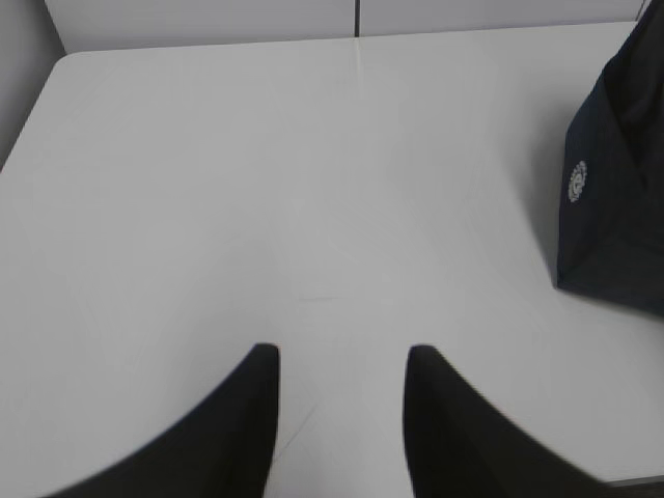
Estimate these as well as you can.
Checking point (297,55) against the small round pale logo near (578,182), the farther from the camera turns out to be point (297,55).
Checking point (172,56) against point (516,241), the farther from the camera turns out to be point (172,56).
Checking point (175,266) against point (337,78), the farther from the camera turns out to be point (337,78).
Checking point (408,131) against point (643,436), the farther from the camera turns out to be point (408,131).
